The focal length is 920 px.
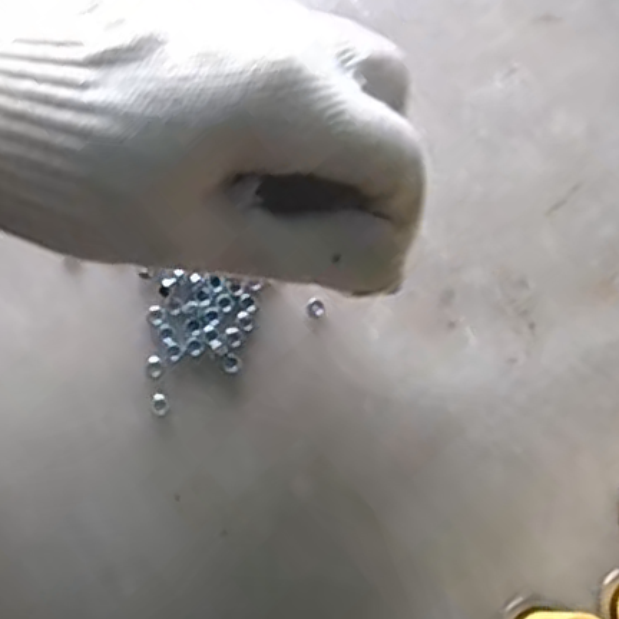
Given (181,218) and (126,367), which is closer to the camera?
(181,218)

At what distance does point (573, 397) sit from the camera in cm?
33.9

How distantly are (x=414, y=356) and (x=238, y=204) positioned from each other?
0.410 feet

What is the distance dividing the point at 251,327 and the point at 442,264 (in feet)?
0.254

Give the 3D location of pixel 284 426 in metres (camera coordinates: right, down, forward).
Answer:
(-0.009, 0.039, 0.315)

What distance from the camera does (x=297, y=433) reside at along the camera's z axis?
315mm

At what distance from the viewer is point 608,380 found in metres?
0.343

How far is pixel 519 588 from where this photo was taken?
0.316 meters

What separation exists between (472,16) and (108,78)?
0.219 m

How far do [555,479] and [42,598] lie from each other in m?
0.176

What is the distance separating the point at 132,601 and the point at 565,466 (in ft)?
0.504

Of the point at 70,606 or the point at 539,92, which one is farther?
the point at 539,92

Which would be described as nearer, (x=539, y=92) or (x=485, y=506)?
(x=485, y=506)

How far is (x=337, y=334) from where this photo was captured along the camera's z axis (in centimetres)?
32.9

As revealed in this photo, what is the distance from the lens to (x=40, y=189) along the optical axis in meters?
0.211

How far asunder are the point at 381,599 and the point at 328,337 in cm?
8.7

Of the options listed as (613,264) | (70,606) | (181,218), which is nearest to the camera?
(181,218)

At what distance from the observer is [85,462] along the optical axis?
304 mm

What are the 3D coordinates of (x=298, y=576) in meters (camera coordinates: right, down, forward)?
(-0.004, 0.084, 0.299)

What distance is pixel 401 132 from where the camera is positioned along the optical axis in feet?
0.788

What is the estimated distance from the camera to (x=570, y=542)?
0.325m

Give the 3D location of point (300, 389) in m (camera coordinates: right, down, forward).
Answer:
(-0.004, 0.027, 0.320)

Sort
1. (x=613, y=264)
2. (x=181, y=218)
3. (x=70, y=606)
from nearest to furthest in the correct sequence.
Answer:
(x=181, y=218) < (x=70, y=606) < (x=613, y=264)
